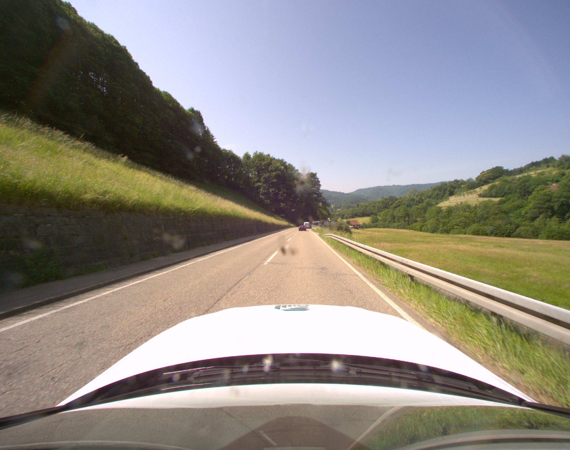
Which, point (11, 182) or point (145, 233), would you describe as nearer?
point (11, 182)

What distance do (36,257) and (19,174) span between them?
2257mm

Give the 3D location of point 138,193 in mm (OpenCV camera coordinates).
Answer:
(-6548, -1298, 9284)

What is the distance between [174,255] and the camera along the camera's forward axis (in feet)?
34.6

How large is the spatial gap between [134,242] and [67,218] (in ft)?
8.40

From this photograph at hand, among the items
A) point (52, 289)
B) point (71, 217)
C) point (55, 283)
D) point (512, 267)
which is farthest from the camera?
point (512, 267)

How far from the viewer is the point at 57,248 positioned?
235 inches

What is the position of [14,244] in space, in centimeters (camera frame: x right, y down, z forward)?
(-655, 49, 508)

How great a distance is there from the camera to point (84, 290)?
5.07 meters

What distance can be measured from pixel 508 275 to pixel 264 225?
38962mm

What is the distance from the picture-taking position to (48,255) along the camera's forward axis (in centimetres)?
565

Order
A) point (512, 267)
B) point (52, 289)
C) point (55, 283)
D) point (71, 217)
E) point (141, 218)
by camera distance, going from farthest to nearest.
point (512, 267) → point (141, 218) → point (71, 217) → point (55, 283) → point (52, 289)

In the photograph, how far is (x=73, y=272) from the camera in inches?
246

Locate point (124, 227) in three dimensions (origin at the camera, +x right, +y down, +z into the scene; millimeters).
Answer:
(-6448, 156, 8368)

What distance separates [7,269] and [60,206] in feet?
6.72

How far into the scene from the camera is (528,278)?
30.9 metres

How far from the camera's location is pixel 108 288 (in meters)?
5.39

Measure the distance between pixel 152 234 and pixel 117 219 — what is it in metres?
1.93

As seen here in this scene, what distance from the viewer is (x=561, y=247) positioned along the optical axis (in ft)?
190

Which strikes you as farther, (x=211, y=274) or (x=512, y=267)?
(x=512, y=267)

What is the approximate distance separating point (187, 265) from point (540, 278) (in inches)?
1797

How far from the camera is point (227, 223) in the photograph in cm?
1980

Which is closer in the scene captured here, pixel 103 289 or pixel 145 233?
pixel 103 289
